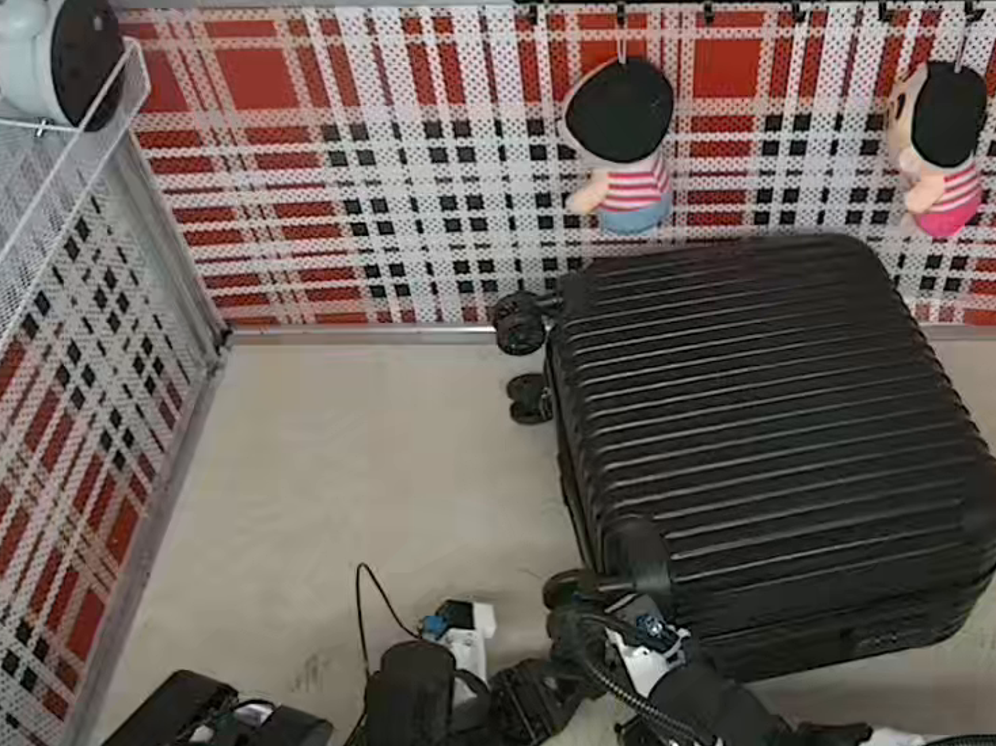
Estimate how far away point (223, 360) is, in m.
1.240
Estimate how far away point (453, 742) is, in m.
0.786
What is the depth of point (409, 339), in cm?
129.8
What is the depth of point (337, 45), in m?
0.986
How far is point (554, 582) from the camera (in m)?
0.801
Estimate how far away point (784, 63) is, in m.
1.013
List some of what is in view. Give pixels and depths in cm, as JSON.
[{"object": "plush doll blue shorts", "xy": [616, 110], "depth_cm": 94.1}, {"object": "plush doll pink outfit", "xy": [938, 113], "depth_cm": 96.3}, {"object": "white round alarm clock", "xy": [56, 41], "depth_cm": 79.4}]
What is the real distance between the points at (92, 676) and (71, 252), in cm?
42.8
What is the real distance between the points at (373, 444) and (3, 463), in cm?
35.8
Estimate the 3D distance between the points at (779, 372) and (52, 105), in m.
0.649
